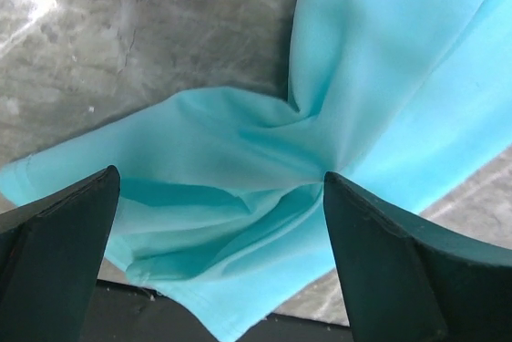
- What lateral offset separates the cloth at [408, 56] from the gripper's fingertips?
- Right 3.9 inches
- How far forward is the cloth at [408, 56], measured from the fingertips along where the gripper points?
- ~2.9 inches
